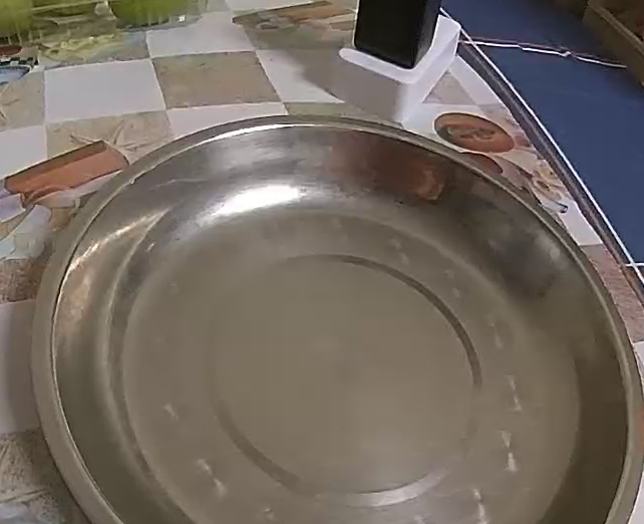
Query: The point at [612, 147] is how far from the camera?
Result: 16.1in
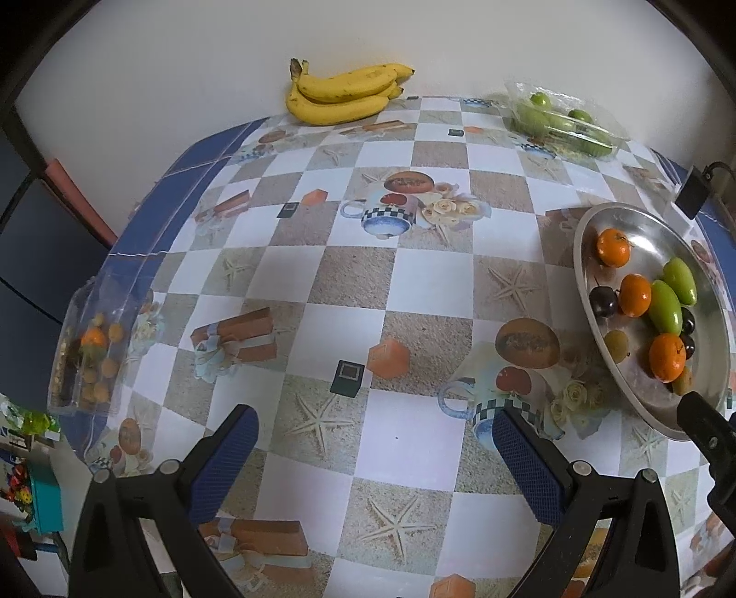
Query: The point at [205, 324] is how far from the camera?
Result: 9.6in
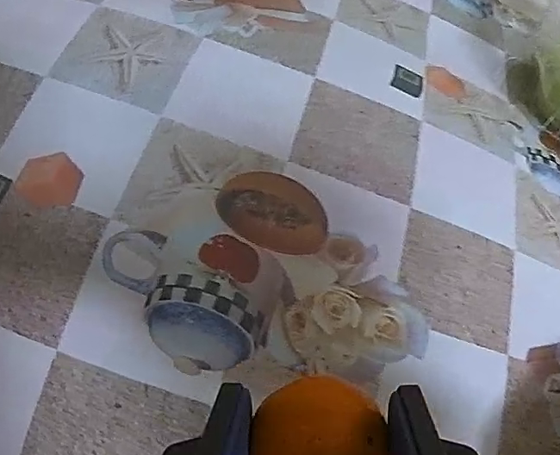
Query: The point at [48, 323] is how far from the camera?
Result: 7.8in
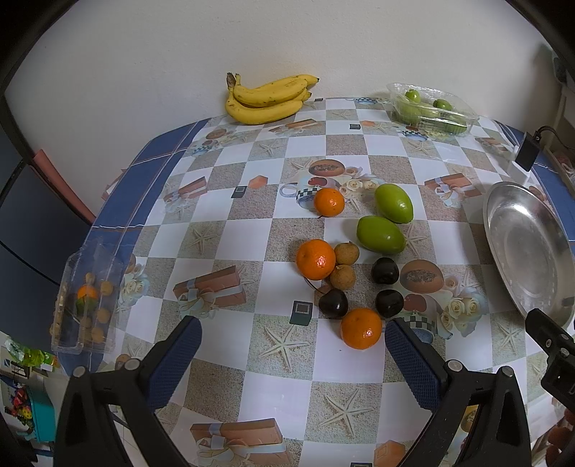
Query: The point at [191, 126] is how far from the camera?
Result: 20.3in
